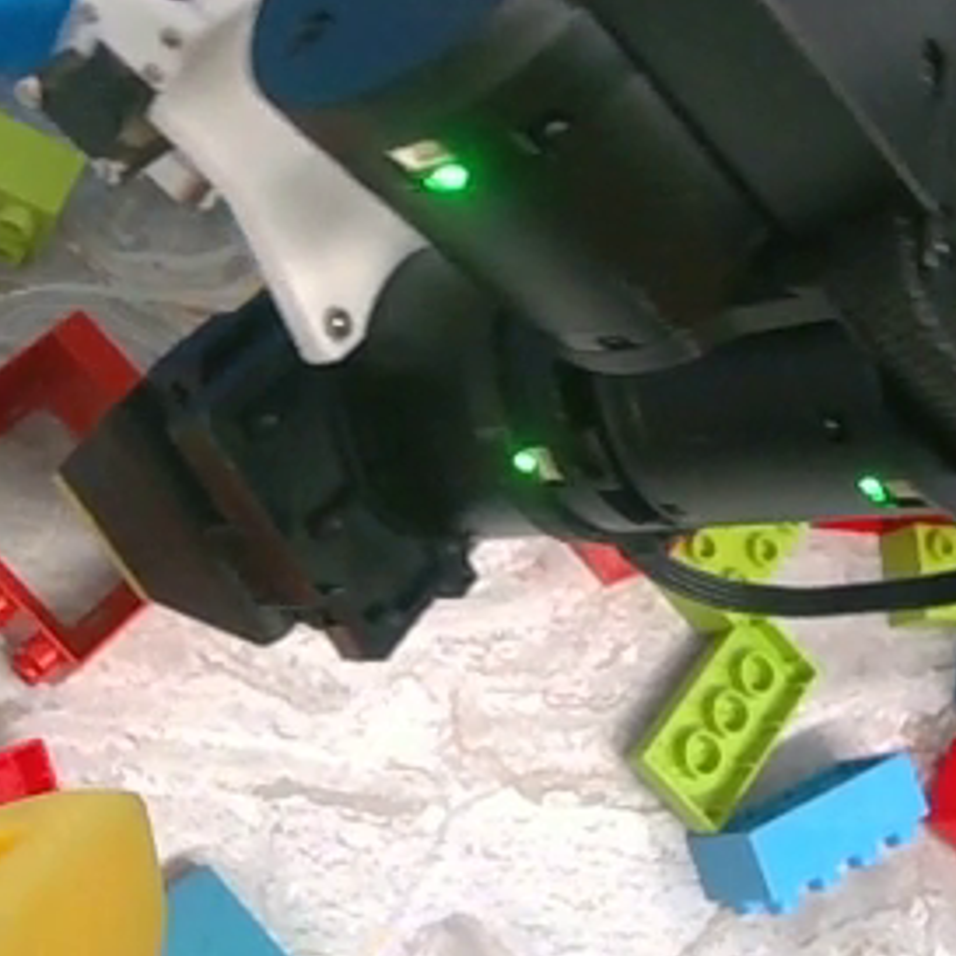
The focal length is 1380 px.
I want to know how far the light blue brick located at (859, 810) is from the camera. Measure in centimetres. About 39.2 centimetres
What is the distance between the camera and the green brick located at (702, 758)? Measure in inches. About 15.7 inches
